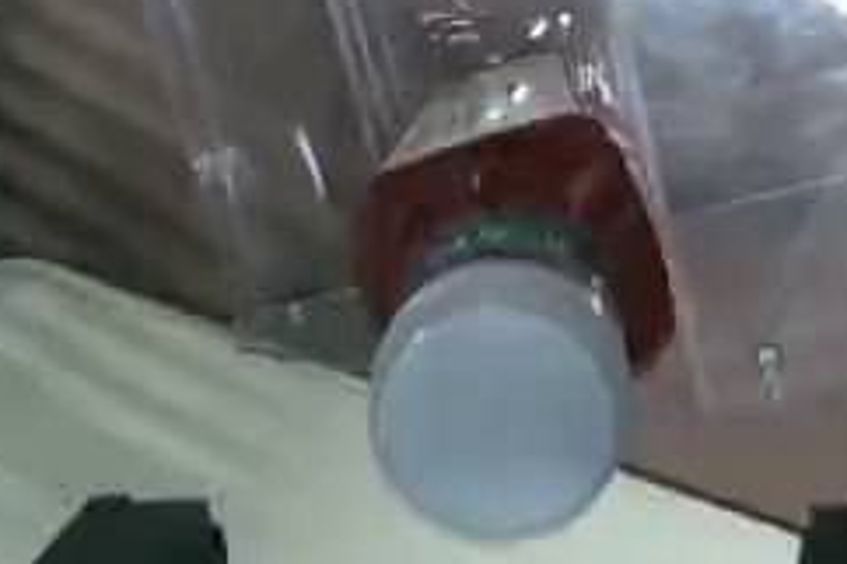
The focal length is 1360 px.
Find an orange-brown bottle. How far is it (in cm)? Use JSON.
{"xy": [509, 250], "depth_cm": 22.7}
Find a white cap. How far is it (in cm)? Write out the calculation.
Location: (502, 369)
Opposite edges: (500, 260), (500, 537)
Size in the image = 537 − 260 = 277 px
Physical size ≈ 4.2 cm
Depth = focal length × physical size ÷ size in the image = 1360 × 4.2 ÷ 277 = 20.6 cm
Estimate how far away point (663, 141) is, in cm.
47.7
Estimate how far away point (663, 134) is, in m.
0.477
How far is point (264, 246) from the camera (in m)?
0.480
